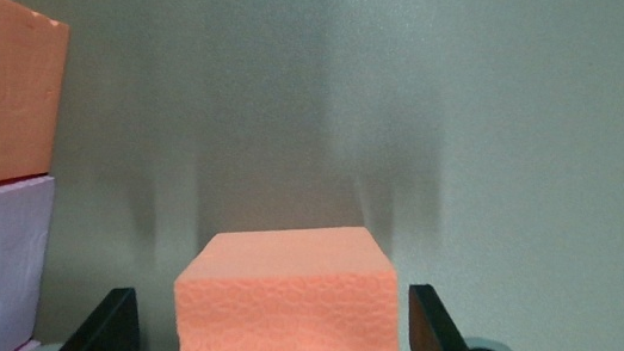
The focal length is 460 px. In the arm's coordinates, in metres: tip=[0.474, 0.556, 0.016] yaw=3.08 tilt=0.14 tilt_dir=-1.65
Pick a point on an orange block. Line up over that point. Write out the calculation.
Orange block: pixel (286, 313)
Going straight down, the gripper lands at: (274, 291)
Offset right in the picture ~ 0.005 m
Offset up in the picture ~ 0.008 m (measured parallel to the ground, though from here the point appears below the landing spot)
Picture right, in the arm's axes = (cos(yaw), sin(yaw)) = (cos(3.08), sin(3.08)) = (-0.998, 0.062)
Picture up, in the arm's axes = (-sin(yaw), cos(yaw)) = (-0.062, -0.998)
Move = offset right * picture right + offset up * picture up = 0.005 * (-0.998, 0.062) + 0.008 * (-0.062, -0.998) = (-0.005, -0.008) m
New position = tip + move = (0.474, 0.556) + (-0.005, -0.008) = (0.469, 0.548) m
Distance to move = sqrt((-0.005)**2 + (-0.008)**2) = 0.009 m
Lined up before the move (within 0.02 m)? 0.009 < 0.02, so yes
